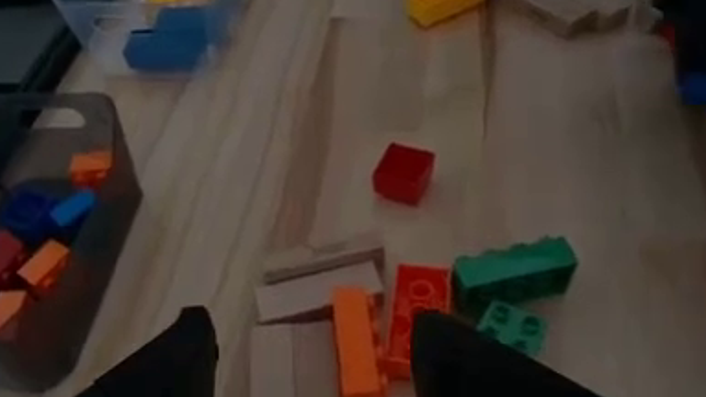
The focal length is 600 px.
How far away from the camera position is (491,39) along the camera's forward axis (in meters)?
0.532

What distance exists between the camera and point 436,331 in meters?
0.096

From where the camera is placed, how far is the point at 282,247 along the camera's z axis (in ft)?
1.322

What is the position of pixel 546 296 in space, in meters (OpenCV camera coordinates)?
(0.113, 0.059, 0.367)

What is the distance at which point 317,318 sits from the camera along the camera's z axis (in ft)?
1.164

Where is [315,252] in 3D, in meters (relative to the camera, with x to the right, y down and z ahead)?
(-0.024, 0.034, 0.370)

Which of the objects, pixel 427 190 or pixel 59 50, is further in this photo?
pixel 59 50

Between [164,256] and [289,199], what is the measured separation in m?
0.098

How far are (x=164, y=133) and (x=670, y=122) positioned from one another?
1.243 feet

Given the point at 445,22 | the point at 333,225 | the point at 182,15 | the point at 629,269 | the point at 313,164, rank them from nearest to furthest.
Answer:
1. the point at 629,269
2. the point at 333,225
3. the point at 313,164
4. the point at 182,15
5. the point at 445,22

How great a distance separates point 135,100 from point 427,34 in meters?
0.266

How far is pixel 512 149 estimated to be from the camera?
1.466 ft

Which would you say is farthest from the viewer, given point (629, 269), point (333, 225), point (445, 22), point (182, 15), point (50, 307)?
point (445, 22)

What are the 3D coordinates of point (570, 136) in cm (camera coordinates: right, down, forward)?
(15.2, -4.3, 45.2)

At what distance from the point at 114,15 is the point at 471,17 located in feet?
1.026

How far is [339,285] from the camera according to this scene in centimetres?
36.0

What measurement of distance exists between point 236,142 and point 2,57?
211.1 cm

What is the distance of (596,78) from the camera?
1.606 ft

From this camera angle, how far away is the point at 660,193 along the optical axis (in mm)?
413

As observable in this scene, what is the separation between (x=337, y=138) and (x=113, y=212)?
0.584 feet

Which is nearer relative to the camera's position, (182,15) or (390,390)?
(390,390)

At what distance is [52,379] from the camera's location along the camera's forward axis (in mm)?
336

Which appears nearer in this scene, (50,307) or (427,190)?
(50,307)
